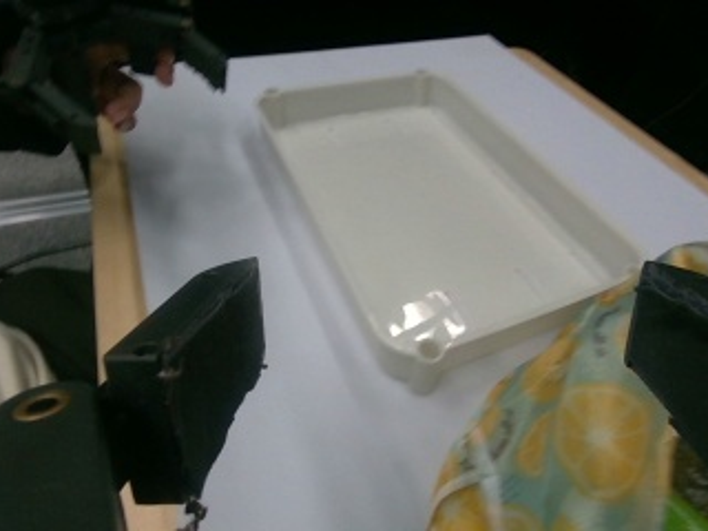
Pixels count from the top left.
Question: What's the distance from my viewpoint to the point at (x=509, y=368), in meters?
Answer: approximately 0.30 meters

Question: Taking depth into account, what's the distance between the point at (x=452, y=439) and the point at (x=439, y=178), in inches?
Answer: approximately 10 inches

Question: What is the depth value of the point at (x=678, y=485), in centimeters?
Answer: approximately 23 centimeters

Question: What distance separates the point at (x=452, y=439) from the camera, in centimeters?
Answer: approximately 27 centimeters

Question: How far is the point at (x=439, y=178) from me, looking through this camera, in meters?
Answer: approximately 0.44 meters

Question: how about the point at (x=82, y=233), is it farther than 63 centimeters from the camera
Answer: yes

